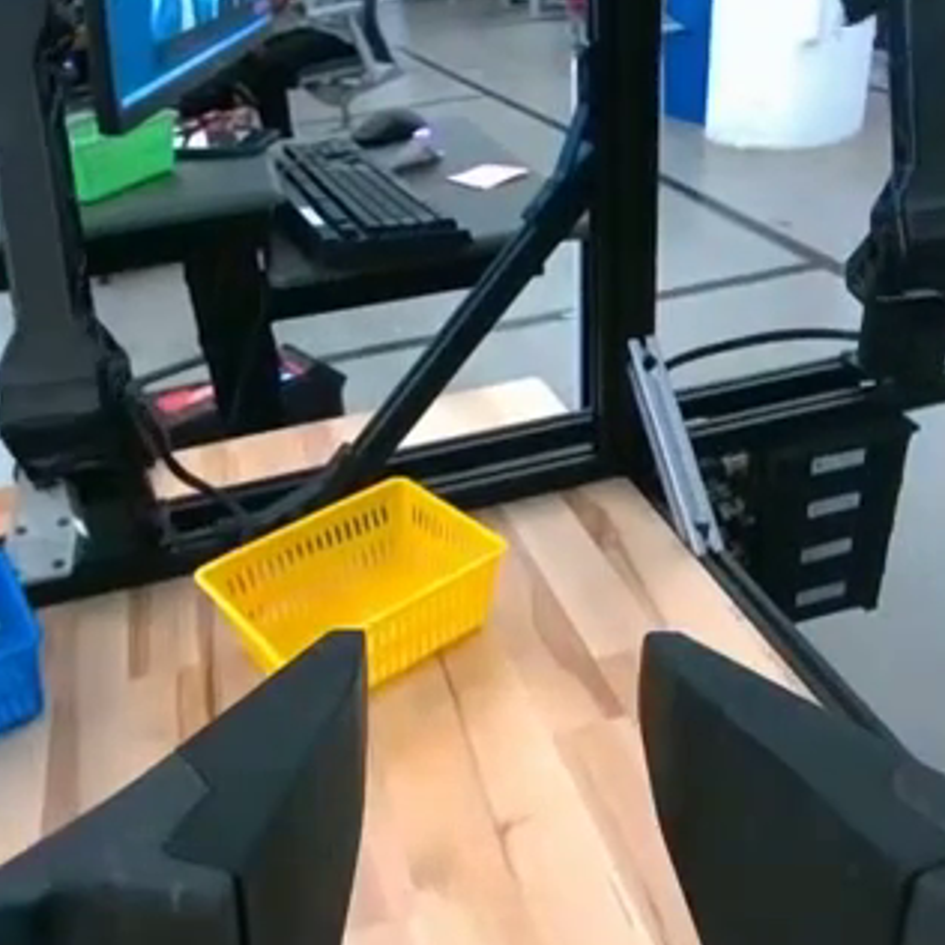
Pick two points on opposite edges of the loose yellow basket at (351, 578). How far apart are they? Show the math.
Real size ≈ 15.7 cm
Opposite edges: (246, 649), (489, 527)
Size in pixels = sqrt((489 - 246)^2 + (649 - 527)^2) = 272 px
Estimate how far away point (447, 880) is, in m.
0.440
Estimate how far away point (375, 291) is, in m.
0.985
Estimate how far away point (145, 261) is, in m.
0.933
